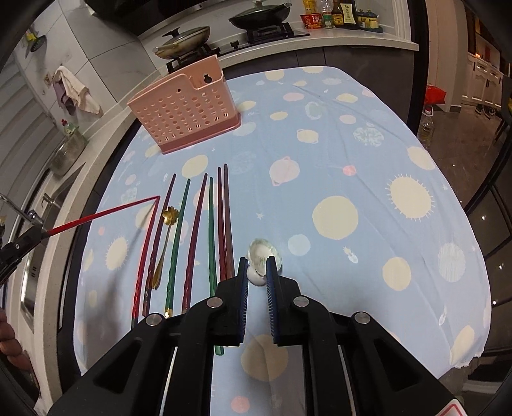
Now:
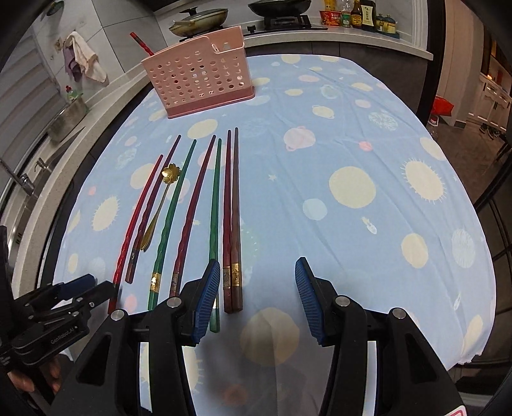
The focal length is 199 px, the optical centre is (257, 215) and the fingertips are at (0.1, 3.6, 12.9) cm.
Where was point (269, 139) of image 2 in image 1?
[256, 175]
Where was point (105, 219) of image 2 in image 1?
[116, 259]
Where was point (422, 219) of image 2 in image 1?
[406, 241]
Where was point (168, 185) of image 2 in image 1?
[169, 227]
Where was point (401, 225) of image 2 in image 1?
[383, 250]
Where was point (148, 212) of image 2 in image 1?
[155, 254]
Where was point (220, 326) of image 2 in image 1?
[224, 350]
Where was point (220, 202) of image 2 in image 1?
[216, 242]
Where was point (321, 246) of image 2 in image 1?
[305, 280]
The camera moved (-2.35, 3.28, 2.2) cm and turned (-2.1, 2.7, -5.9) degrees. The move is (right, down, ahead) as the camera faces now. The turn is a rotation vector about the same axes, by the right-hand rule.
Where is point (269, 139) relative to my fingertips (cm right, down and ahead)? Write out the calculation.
In image 1: (256, 175)
Lens distortion: too large to triangulate
Depth by eye ~ 24.5 cm
Right of the camera ~ 1.6 cm
Down from the camera ~ -9.8 cm
From the fingertips = (right, down, depth) - fingertips = (1.6, -9.8, 24.5) - (0.1, 3.6, 12.9) = (1.5, -13.4, 11.6) cm
Between the fingers? no
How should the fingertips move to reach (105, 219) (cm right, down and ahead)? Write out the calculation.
In image 1: (116, 259)
Lens distortion: too large to triangulate
Depth by eye ~ 23.4 cm
Right of the camera ~ -22.8 cm
Down from the camera ~ 0.6 cm
From the fingertips = (right, down, depth) - fingertips = (-22.8, 0.6, 23.4) - (0.1, 3.6, 12.9) = (-22.9, -3.0, 10.5) cm
Between the fingers? no
